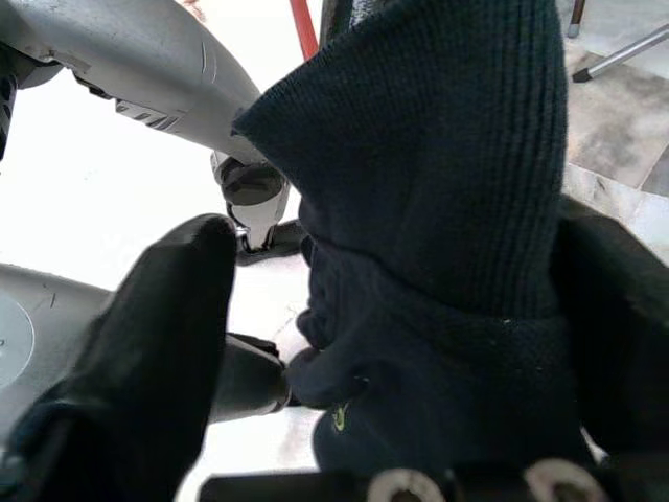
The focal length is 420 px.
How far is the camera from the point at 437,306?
0.069 m

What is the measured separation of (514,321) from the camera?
0.065 metres

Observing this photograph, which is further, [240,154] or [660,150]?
[660,150]

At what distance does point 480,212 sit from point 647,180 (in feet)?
3.386

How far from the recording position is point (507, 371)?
67 mm

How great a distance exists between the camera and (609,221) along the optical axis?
76mm

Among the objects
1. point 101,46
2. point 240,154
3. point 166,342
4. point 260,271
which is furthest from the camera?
point 260,271

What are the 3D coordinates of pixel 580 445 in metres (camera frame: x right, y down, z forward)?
(0.041, 0.033, 0.070)

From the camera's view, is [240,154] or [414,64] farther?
[240,154]

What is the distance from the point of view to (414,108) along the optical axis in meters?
0.067

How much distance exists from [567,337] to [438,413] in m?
0.027

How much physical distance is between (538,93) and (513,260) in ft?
0.079

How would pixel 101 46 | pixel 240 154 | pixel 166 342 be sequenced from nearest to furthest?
1. pixel 166 342
2. pixel 101 46
3. pixel 240 154

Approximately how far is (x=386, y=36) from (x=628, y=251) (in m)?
0.051

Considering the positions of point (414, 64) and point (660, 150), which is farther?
point (660, 150)

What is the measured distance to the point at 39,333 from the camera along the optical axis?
8.96 inches

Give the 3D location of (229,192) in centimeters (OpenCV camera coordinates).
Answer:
(-12.1, -6.1, 47.7)

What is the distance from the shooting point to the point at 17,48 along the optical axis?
0.830 ft

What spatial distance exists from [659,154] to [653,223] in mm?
158

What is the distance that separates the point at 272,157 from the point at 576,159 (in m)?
0.968

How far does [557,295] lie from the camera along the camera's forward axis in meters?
0.075

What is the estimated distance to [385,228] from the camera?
0.078 m

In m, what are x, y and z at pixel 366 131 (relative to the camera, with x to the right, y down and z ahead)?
(0.005, -0.020, 0.074)
